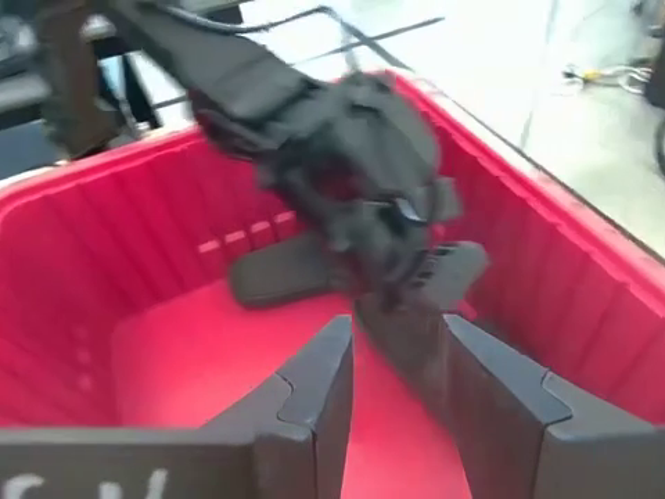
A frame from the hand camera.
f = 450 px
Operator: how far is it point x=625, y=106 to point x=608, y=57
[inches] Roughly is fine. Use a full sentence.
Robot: The actual distance between point x=625, y=106 and point x=608, y=57 is close to 20 in.
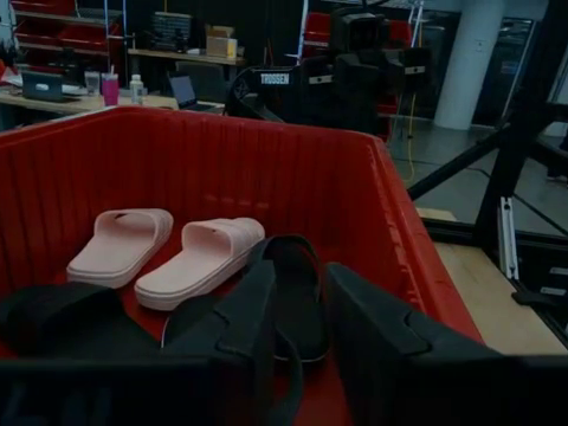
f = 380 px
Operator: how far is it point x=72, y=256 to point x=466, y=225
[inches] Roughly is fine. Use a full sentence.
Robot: The actual distance between point x=72, y=256 and point x=466, y=225 is close to 29 in.
